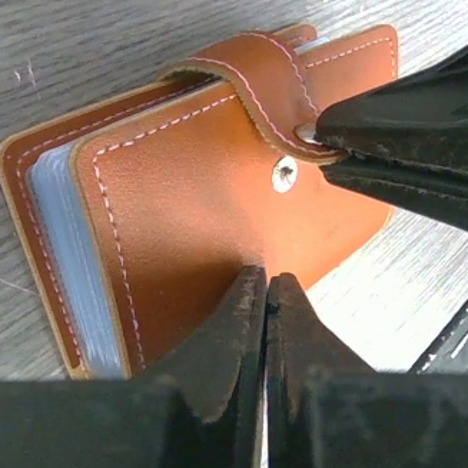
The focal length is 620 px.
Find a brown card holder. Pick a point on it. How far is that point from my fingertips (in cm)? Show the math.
Where the fingertips would meet: pixel (261, 281), depth: about 14.9 cm
Brown card holder: pixel (211, 199), depth: about 12.9 cm
Forward = object depth - fingertip depth = 12.9 - 14.9 = -2.0 cm
Right of the fingertips: about -1.0 cm
Down from the fingertips: about -1.9 cm
Total distance = sqrt(forward^2 + right^2 + down^2) = sqrt((-2.0)^2 + (-1.0)^2 + (-1.9)^2) = 2.9 cm
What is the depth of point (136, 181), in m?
0.11
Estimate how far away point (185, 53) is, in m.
0.15
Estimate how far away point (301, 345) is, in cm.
9.3
